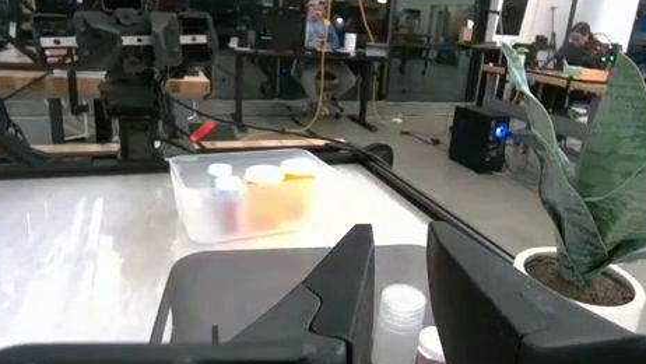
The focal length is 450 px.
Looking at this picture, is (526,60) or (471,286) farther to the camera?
(526,60)

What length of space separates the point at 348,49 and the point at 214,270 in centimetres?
412.6

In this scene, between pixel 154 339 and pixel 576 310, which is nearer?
pixel 576 310

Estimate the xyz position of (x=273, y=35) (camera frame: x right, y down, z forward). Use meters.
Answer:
(-0.415, -1.253, 3.935)

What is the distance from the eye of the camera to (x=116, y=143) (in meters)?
0.806

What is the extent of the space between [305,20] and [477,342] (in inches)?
162.95

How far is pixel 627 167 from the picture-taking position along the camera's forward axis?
275 mm

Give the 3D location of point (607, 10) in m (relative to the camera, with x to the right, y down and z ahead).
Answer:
(2.423, -1.458, 3.624)

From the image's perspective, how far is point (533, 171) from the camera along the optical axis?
3.530 metres

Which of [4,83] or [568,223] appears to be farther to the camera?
[4,83]

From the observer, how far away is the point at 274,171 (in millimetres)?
541

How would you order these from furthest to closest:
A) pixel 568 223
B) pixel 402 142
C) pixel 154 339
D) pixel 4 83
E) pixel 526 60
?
pixel 402 142 > pixel 526 60 > pixel 4 83 > pixel 568 223 > pixel 154 339

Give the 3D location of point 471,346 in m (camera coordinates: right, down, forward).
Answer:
(0.027, 0.030, 0.081)

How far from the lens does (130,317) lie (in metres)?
0.383

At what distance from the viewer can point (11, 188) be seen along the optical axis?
62.1cm

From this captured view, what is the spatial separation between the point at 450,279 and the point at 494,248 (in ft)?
1.414

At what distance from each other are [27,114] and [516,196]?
2947mm

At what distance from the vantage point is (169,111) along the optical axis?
71.2cm

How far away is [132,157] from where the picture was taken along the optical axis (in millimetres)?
712

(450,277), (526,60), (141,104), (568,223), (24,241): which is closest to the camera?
(450,277)

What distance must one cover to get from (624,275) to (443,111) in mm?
5117

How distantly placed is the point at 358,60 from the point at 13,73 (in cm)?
336.1

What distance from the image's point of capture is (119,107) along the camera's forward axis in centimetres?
67.5
